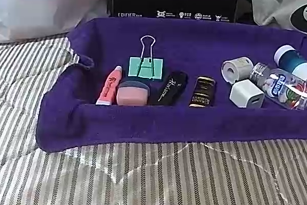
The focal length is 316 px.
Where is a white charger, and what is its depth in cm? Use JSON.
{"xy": [247, 94], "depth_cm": 33.8}
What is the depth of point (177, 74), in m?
0.379
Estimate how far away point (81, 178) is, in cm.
28.2
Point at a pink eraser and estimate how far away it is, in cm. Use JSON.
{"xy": [133, 94], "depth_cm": 33.9}
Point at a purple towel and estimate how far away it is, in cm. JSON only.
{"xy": [205, 128], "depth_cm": 31.0}
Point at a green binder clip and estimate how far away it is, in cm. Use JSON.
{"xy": [146, 67], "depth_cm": 38.3}
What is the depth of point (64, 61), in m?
0.418
